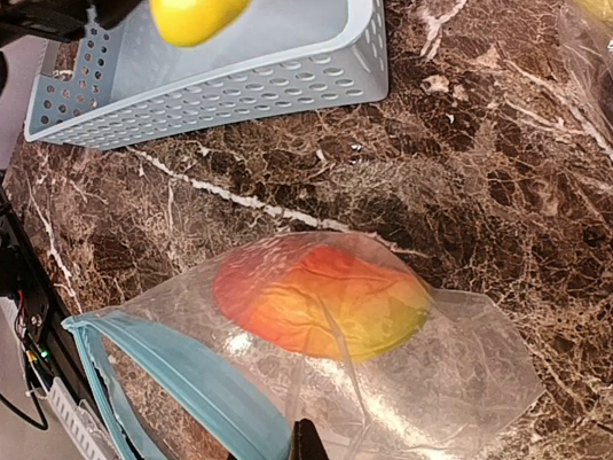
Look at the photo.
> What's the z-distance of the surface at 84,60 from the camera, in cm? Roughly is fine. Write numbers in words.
thirty-one centimetres
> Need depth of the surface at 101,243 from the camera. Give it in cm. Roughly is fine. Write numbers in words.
thirty-three centimetres
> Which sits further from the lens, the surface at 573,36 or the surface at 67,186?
the surface at 67,186
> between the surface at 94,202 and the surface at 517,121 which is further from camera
the surface at 94,202
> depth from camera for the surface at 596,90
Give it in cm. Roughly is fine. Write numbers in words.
seventeen centimetres
